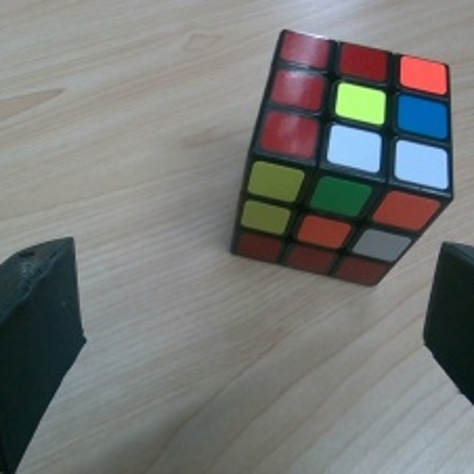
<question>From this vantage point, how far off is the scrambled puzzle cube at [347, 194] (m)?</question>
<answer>Its depth is about 0.127 m.</answer>
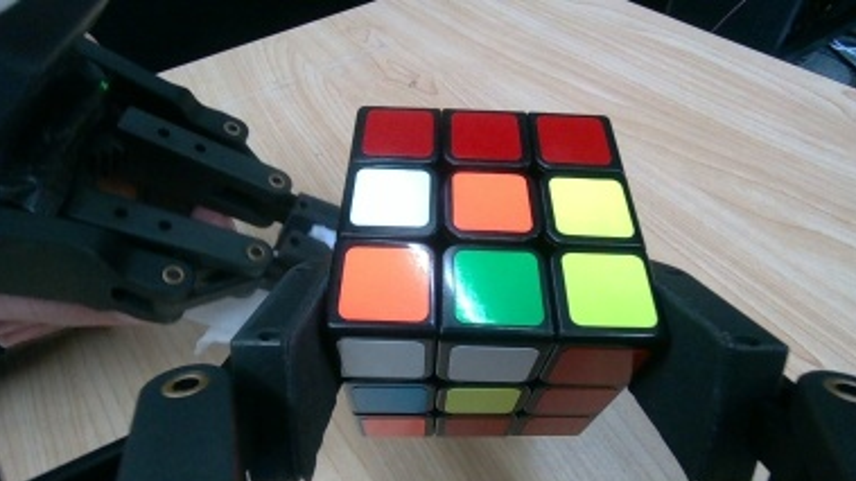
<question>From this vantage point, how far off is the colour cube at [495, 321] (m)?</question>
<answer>Its depth is about 0.071 m.</answer>
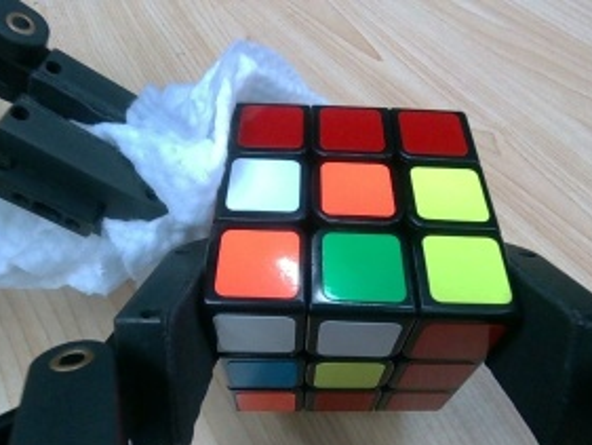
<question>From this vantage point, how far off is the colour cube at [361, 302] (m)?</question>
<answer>Its depth is about 0.073 m.</answer>
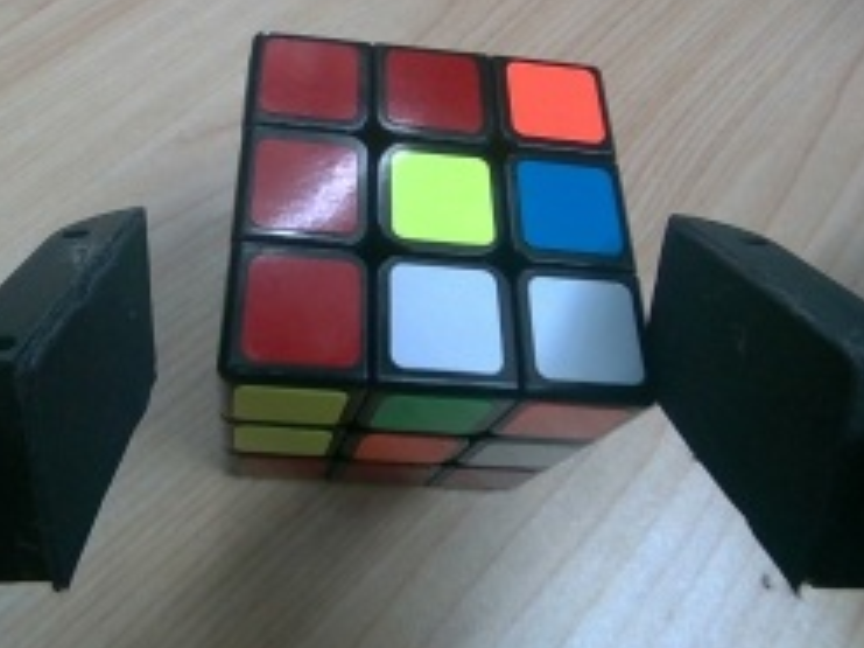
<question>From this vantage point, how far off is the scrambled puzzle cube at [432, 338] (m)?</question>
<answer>Its depth is about 0.096 m.</answer>
